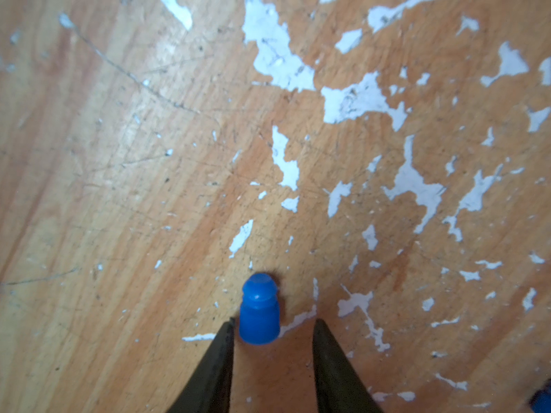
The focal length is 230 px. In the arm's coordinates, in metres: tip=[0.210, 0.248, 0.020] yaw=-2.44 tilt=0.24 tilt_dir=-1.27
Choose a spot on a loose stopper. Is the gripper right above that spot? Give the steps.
Loose stopper: pixel (258, 315)
Spot straight below the gripper: (275, 333)
Error right in the picture ≈ -0.007 m
Error up in the picture ≈ 0.012 m
Picture right, in the arm's axes = (cos(yaw), sin(yaw)) = (cos(-2.44), sin(-2.44)) = (-0.764, -0.645)
Picture up, in the arm's axes = (-sin(yaw), cos(yaw)) = (0.645, -0.764)
Move = error right × picture right + error up × picture up = -0.007 × (-0.764, -0.645) + 0.012 × (0.645, -0.764) = (0.013, -0.005) m
New position = tip + move = (0.210, 0.248) + (0.013, -0.005) = (0.223, 0.243) m
Distance to move = √(0.013² + (-0.005)²) = 0.014 m
Lined up (within 0.02 m)? 0.014 < 0.02, so yes
